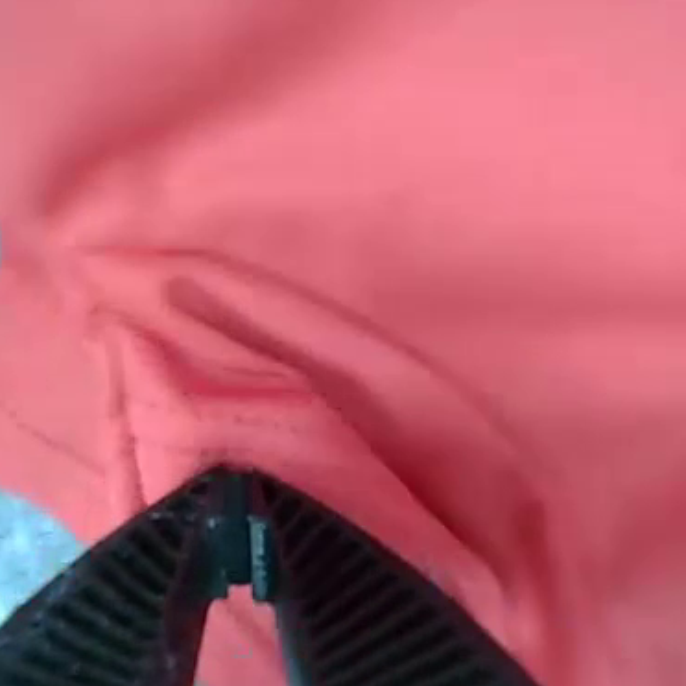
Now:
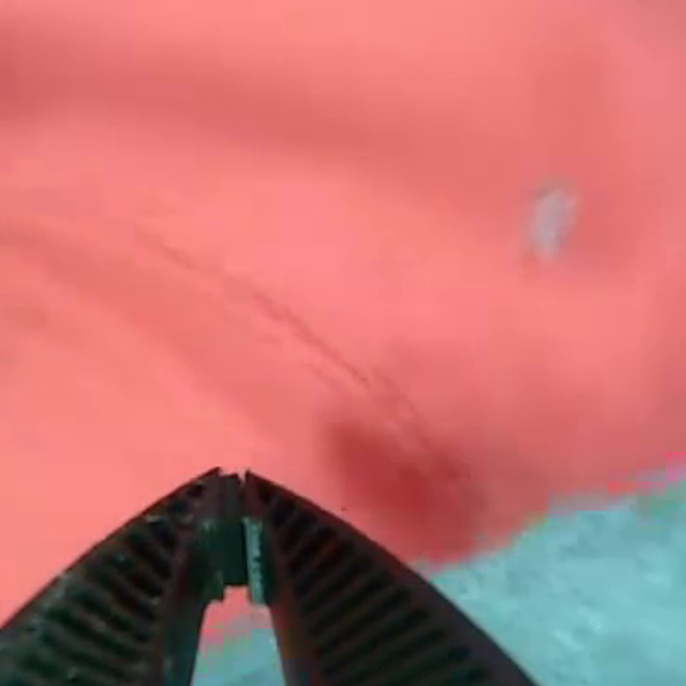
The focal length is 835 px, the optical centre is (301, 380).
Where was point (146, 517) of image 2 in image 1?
on the gripper
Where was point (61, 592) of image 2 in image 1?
on the gripper
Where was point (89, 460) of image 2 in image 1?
hidden
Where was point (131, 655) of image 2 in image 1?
on the gripper
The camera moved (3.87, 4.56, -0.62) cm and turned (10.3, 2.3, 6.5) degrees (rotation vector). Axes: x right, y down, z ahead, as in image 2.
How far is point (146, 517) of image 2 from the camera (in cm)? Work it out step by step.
In image 1: it moves with the camera, so can't triangulate
Depth: about 11.7 cm
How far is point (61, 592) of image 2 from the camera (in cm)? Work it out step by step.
In image 1: it moves with the camera, so can't triangulate
Depth: about 10.2 cm
